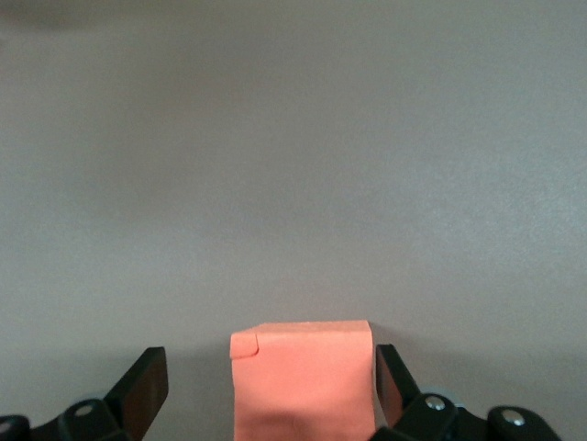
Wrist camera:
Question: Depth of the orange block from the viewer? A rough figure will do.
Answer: 14 centimeters.

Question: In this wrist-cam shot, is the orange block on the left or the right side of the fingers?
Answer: Right.

